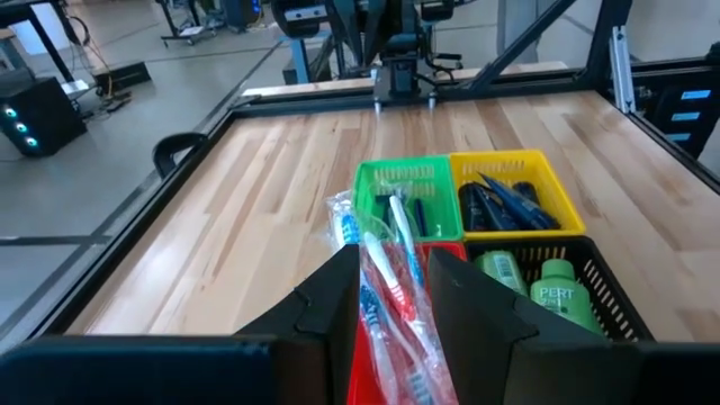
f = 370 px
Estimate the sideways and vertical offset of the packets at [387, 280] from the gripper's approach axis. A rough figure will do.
right: 1 cm and down: 11 cm
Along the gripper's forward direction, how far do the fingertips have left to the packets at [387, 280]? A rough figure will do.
~18 cm
